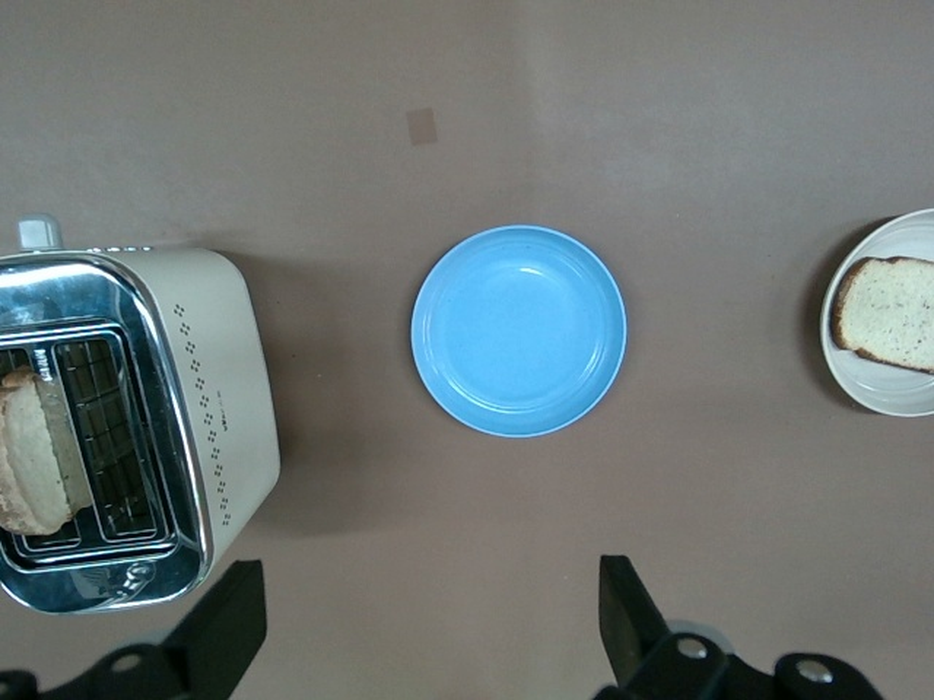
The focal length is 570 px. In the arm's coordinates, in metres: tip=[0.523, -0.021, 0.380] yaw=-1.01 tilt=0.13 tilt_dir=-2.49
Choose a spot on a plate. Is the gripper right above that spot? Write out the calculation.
Plate: at (520, 312)
Where the gripper would land: (455, 334)
Gap right in the image ~ 0.061 m
Gap up in the image ~ 0.021 m
Image right, in the arm's axes = (cos(yaw), sin(yaw)) = (cos(-1.01), sin(-1.01)) = (0.532, -0.847)
Image up, in the arm's axes = (-sin(yaw), cos(yaw)) = (0.847, 0.532)
Move = gap right * image right + gap up * image up = 0.061 * (0.532, -0.847) + 0.021 * (0.847, 0.532) = (0.050, -0.040) m
New position = tip + move = (0.523, -0.021) + (0.050, -0.040) = (0.573, -0.061) m
Distance to move = sqrt(0.050**2 + (-0.040)**2) = 0.064 m
Lined up (within 0.02 m)? 0.064 >= 0.02, so no
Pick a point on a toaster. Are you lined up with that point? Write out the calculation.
Toaster: at (143, 334)
Where the gripper would land: (455, 334)
Gap right in the image ~ -0.194 m
Gap up in the image ~ 0.036 m
Image right, in the arm's axes = (cos(yaw), sin(yaw)) = (cos(-1.01), sin(-1.01)) = (0.532, -0.847)
Image up, in the arm's axes = (-sin(yaw), cos(yaw)) = (0.847, 0.532)
Move = gap right * image right + gap up * image up = -0.194 * (0.532, -0.847) + 0.036 * (0.847, 0.532) = (-0.073, 0.183) m
New position = tip + move = (0.523, -0.021) + (-0.073, 0.183) = (0.450, 0.162) m
Distance to move = sqrt((-0.073)**2 + 0.183**2) = 0.197 m
Lined up (within 0.02 m)? 0.197 >= 0.02, so no
